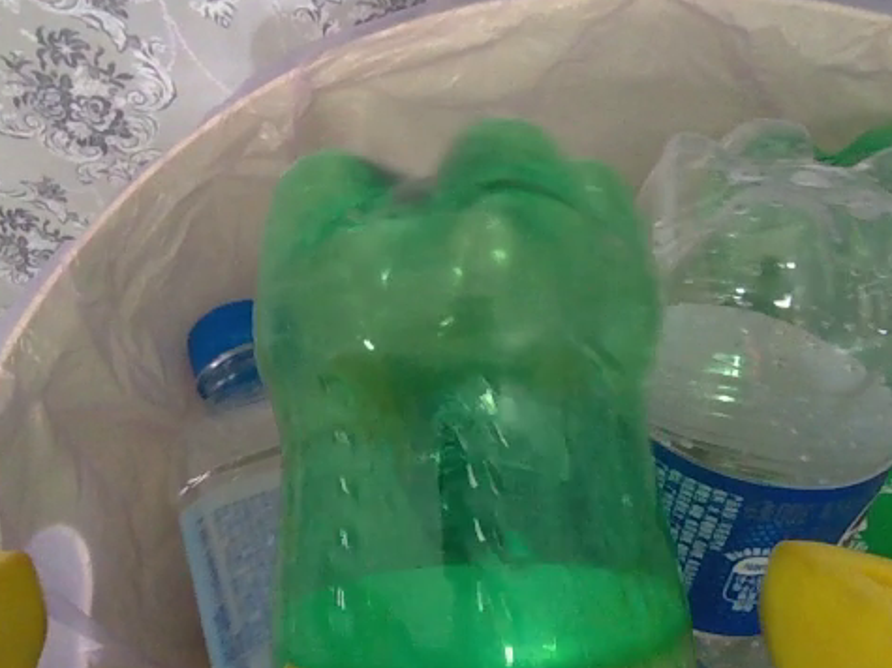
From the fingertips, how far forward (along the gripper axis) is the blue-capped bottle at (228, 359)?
About 4.8 inches, forward only.
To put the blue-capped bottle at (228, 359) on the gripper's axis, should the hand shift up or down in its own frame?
It's down.
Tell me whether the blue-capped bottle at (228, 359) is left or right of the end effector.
Hmm, left.
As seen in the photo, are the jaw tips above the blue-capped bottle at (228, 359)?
No.
